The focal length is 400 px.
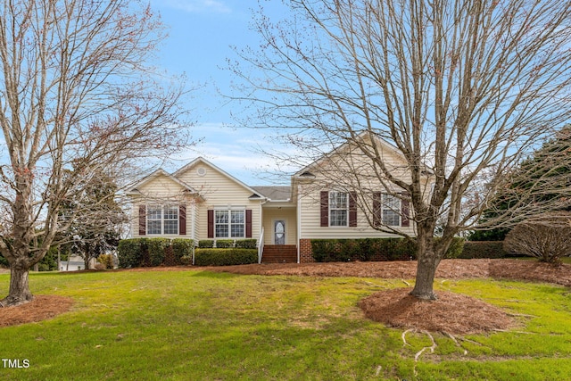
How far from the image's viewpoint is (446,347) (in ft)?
21.5

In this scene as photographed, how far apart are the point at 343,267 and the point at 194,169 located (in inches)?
417

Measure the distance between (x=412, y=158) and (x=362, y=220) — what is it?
9947mm

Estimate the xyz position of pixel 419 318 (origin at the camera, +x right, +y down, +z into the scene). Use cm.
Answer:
(256, 245, 769)

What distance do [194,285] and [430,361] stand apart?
7204 millimetres

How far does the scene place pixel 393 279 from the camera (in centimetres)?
1206

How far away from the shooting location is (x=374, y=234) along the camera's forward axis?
18312 millimetres

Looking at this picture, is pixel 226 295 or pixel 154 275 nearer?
pixel 226 295

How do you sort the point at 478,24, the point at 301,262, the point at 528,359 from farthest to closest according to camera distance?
the point at 301,262 → the point at 478,24 → the point at 528,359

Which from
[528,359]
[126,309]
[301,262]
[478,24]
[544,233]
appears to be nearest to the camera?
[528,359]

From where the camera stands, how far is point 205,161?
20969mm

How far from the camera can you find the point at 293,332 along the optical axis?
7348 millimetres

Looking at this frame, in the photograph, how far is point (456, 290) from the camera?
1055 cm

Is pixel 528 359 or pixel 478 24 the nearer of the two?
pixel 528 359

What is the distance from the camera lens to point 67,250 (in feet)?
81.2

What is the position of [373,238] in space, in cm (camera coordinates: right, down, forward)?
(373, 205, 1709)

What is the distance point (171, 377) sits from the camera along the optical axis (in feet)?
18.3

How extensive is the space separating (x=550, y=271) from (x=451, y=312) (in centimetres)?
724

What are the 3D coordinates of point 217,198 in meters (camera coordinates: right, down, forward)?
(-3.55, 0.42, 20.92)

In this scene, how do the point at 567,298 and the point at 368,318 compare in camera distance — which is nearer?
the point at 368,318

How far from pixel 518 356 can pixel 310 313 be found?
3.83 metres

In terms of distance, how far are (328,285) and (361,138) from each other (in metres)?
4.23

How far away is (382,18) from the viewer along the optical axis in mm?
8219
